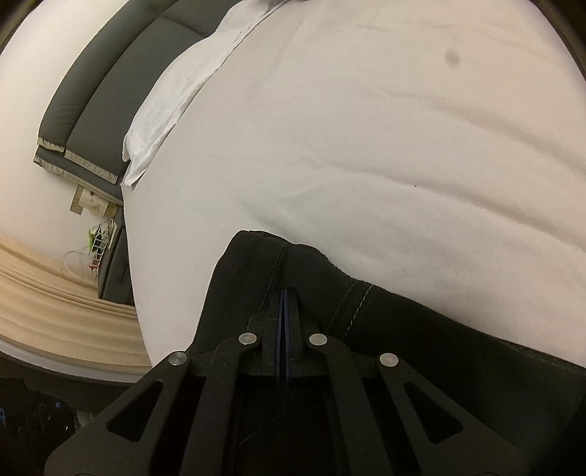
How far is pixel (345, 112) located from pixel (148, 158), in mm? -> 661 mm.
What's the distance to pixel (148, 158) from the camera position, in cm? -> 57.0 cm.
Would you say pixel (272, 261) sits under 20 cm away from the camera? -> Yes.
